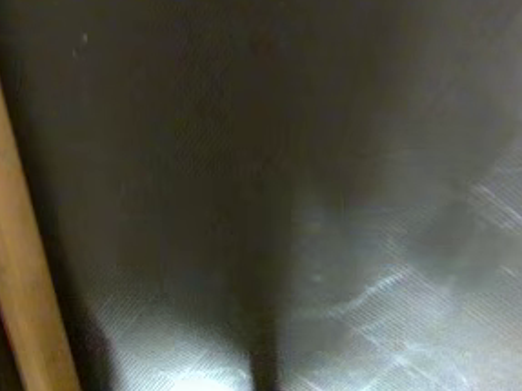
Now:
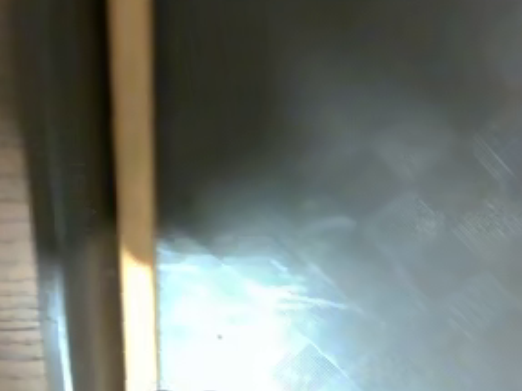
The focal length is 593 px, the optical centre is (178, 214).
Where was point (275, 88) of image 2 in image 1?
[201, 160]
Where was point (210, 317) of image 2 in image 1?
out of view
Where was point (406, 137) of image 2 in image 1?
[384, 198]
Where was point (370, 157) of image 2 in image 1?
[340, 229]
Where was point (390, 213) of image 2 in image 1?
[377, 293]
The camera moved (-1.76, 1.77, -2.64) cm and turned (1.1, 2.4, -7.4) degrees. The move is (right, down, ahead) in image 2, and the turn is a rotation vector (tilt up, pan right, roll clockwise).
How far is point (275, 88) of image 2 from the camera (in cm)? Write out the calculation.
Same point in image 1: (201, 160)
Lens distortion: small
Without the rotation = (201, 160) rotated by (-1.1, -2.4, 7.4) degrees = (182, 173)
Parallax in x = 182 − 275 = -93 px
Pixels from centre = 182 − 178 = 4 px
Depth = (focal length × move right − pixels from centre × move ahead) / parallax = (593 × (-1.76) − 4 × (-2.64)) / (-93) = (-1043.68 − (-10.56)) / (-93) = -1033.12 / (-93) = 11.1 cm
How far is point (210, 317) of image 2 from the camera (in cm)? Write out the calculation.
Same point in image 1: out of view, so can't triangulate
Estimated depth ≈ 12.8 cm
